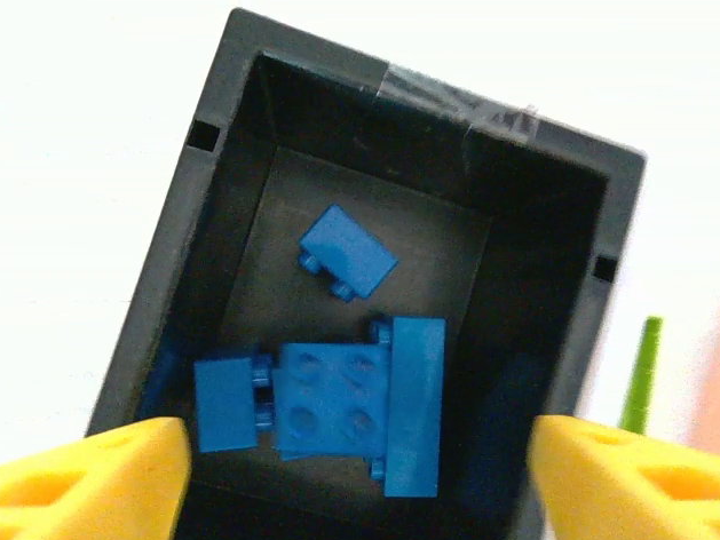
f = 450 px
Relative to the camera, the point at (492,144) sits at a depth of 12.6 cm.
The point at (461,462) is at a depth of 15.5 cm.
Taking depth into account, the point at (168,116) and the black bin seen at (202,201) are 9.8 cm apart.
The camera sees the black bin seen at (202,201) at a depth of 11.1 cm.
